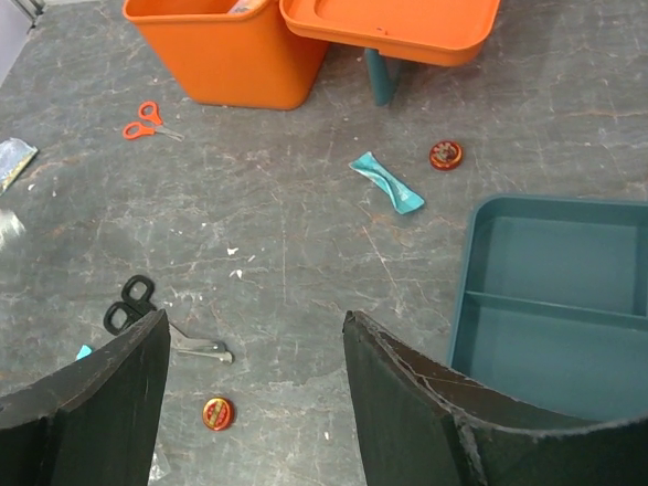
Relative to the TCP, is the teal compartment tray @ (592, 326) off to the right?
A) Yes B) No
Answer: A)
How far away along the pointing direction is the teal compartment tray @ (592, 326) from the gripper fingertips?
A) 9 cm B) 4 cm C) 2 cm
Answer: A)
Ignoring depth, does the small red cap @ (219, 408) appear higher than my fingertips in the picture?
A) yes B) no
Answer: B)
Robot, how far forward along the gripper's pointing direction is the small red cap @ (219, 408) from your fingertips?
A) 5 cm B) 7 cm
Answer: B)
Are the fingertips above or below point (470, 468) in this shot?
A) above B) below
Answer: A)
